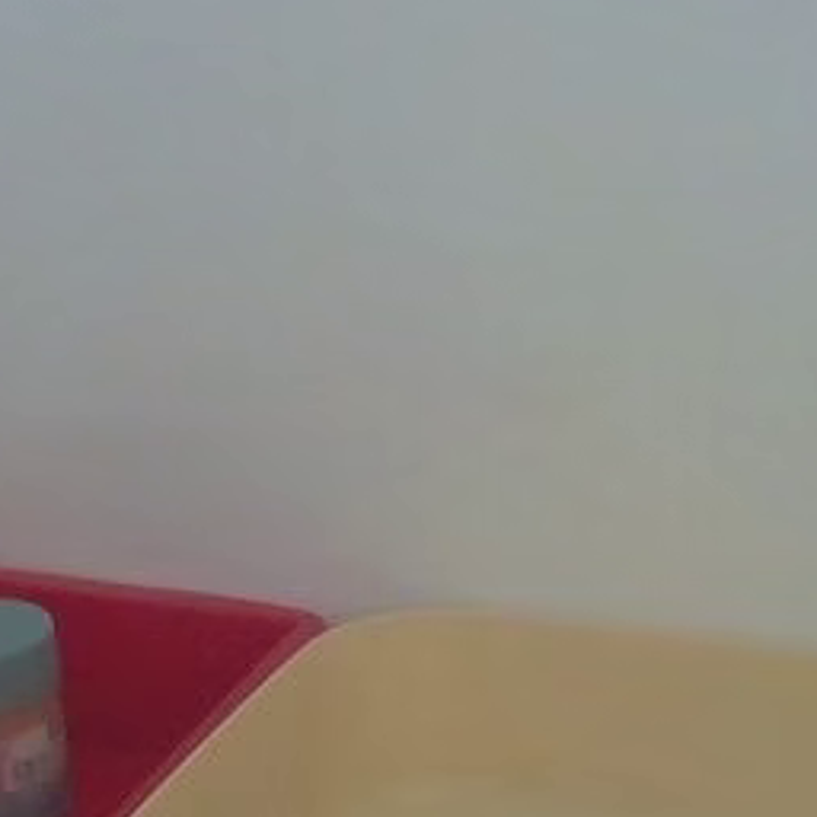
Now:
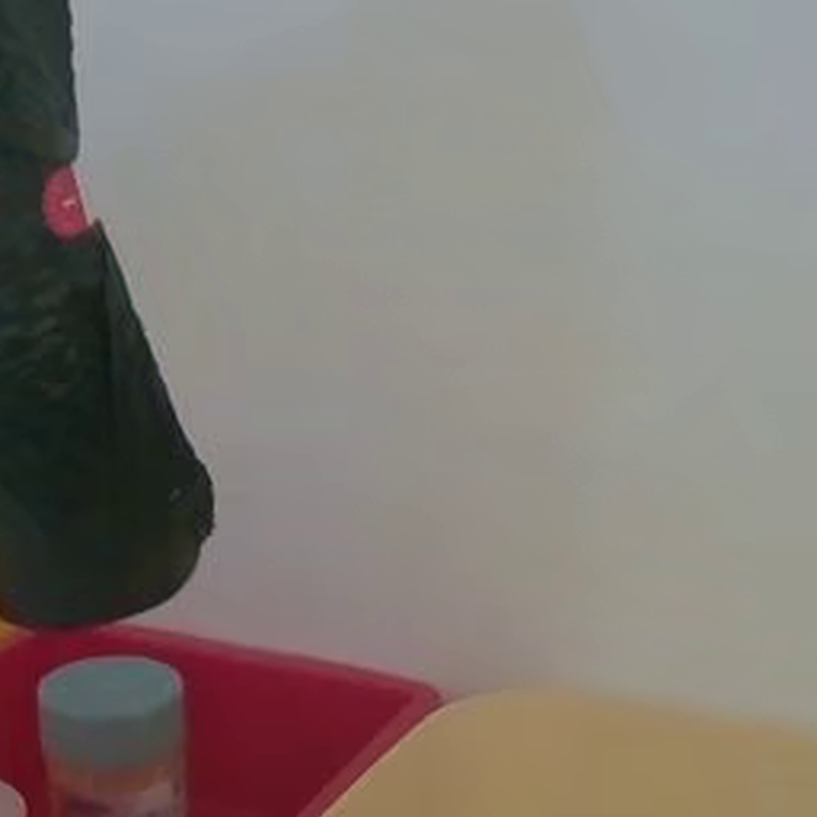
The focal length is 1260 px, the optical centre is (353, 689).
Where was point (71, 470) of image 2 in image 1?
moved
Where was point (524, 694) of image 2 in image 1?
[408, 615]
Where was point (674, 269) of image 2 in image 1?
[535, 164]
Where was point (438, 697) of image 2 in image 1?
[321, 622]
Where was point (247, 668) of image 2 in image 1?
[123, 605]
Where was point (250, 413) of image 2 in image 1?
[109, 337]
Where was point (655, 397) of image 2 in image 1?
[523, 300]
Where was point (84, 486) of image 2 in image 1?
moved
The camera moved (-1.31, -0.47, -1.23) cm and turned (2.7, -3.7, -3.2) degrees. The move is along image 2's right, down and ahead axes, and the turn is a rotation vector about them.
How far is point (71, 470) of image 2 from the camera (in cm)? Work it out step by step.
Same point in image 1: it moved, so can't triangulate
Depth by eye ≈ 20.9 cm
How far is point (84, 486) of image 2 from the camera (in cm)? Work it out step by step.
Same point in image 1: it moved, so can't triangulate
Depth by eye ≈ 21.1 cm
